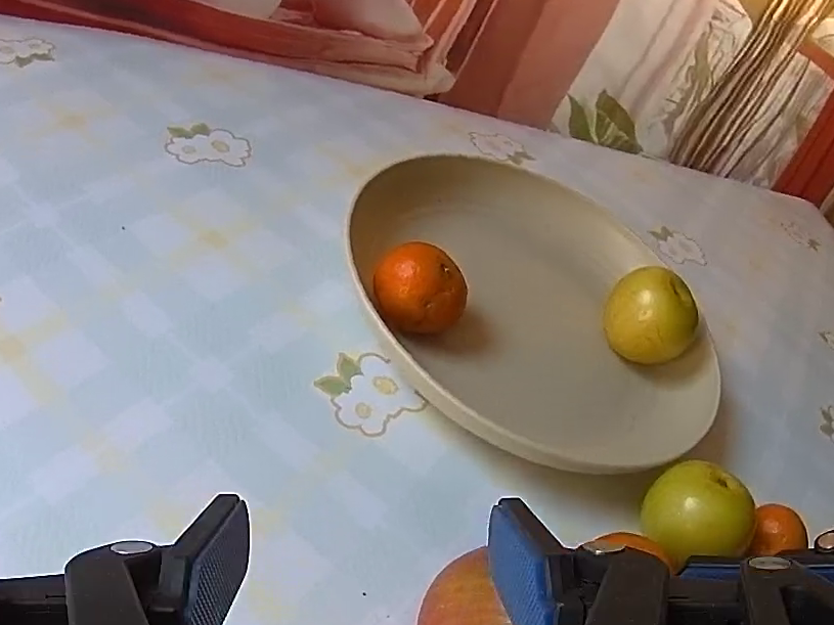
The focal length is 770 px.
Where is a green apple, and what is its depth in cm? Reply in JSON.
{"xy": [649, 316], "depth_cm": 33.9}
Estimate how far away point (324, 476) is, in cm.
27.0
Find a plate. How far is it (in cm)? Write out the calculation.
Location: (524, 371)
Edges: (354, 198), (705, 432)
Size in pixels = √((705 - 354)² + (432 - 198)²) = 422 px
True size ≈ 19.2 cm
Distance = focal length × true size / size in pixels = 770 × 19.2 / 422 = 35.0 cm
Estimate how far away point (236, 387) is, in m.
0.28
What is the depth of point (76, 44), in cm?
41.0
